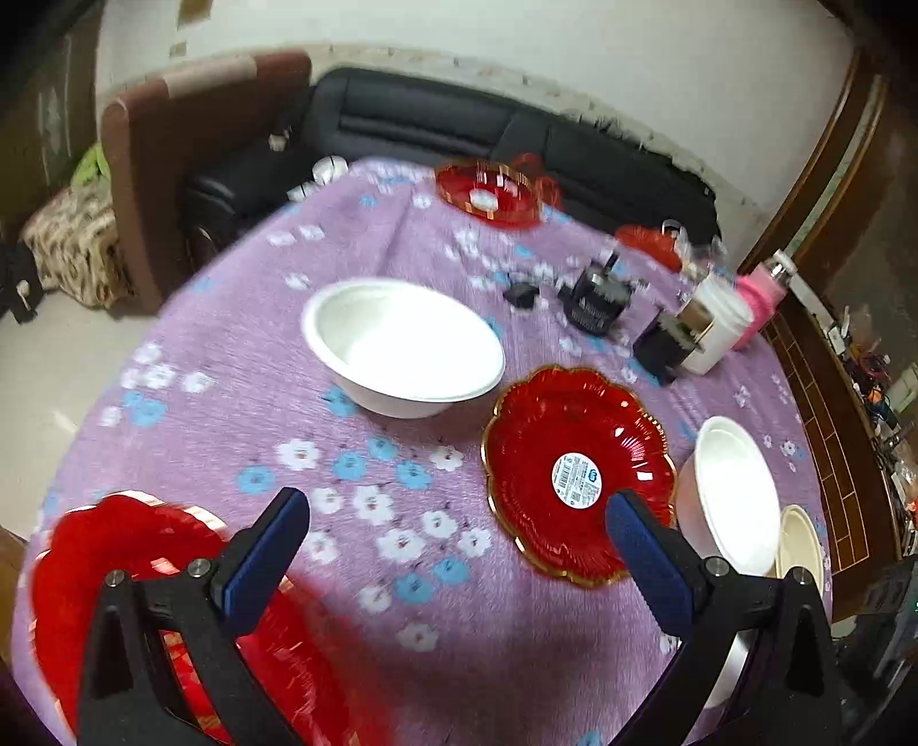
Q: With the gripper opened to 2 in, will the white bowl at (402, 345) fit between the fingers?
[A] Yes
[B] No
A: B
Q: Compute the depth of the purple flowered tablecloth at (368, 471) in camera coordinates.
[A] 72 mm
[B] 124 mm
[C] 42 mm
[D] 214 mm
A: D
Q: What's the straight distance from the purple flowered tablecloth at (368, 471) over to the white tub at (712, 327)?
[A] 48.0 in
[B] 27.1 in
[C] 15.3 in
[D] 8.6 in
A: C
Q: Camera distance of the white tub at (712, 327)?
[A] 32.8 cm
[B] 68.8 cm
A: A
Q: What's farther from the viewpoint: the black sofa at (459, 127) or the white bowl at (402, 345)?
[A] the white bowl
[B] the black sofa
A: B
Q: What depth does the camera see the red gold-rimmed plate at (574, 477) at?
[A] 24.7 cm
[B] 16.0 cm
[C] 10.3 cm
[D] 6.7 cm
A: A
